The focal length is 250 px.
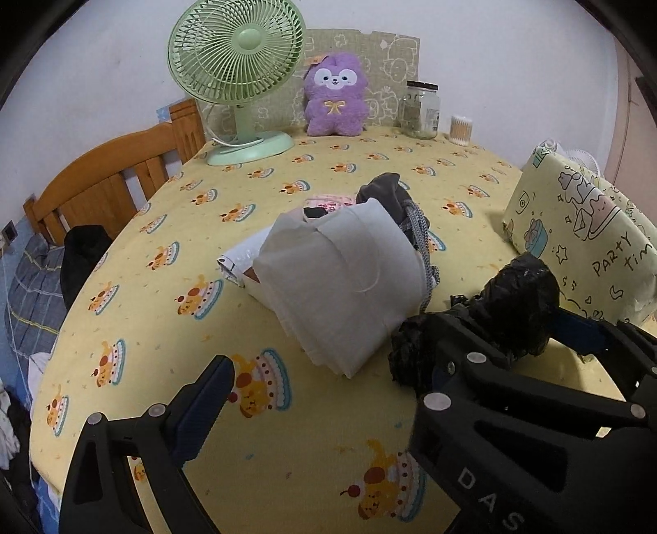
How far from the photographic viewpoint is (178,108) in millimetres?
417

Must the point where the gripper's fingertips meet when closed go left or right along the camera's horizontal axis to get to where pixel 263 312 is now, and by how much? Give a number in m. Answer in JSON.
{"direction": "left", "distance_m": 0.043}

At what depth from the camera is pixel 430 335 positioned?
0.107 meters

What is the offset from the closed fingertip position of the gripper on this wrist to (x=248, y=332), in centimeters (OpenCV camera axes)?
(-5.0, -0.8, 1.4)

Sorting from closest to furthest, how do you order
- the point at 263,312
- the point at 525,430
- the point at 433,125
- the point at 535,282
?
the point at 525,430 < the point at 535,282 < the point at 263,312 < the point at 433,125

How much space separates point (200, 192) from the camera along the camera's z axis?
0.953 ft

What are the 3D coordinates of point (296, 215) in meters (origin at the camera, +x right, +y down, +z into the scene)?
(-0.028, -0.059, 0.199)

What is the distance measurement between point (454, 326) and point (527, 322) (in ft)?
0.141

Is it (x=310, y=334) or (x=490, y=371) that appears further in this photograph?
(x=310, y=334)

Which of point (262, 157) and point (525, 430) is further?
point (262, 157)

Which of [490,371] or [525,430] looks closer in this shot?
[525,430]

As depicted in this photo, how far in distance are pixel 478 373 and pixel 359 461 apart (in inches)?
2.65

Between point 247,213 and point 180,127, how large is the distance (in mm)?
487

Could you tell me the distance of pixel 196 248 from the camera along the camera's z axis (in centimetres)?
20.6

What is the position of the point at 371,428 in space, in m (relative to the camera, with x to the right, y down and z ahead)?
(0.019, 0.066, 0.105)

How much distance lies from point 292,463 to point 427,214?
237mm

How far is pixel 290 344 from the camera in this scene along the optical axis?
139 mm

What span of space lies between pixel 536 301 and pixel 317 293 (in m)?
0.104

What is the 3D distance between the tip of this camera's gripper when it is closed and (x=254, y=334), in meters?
0.048

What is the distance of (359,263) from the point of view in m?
0.121

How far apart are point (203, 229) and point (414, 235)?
0.654ft

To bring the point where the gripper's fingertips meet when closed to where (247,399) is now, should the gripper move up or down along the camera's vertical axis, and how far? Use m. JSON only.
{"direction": "down", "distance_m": 0.023}

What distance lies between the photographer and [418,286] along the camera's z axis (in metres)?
0.137

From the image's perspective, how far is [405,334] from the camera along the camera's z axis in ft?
0.388

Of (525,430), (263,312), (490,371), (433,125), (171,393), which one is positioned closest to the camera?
(525,430)

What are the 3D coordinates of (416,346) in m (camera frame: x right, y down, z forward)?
(0.040, 0.027, 0.112)

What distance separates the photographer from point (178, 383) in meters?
0.119
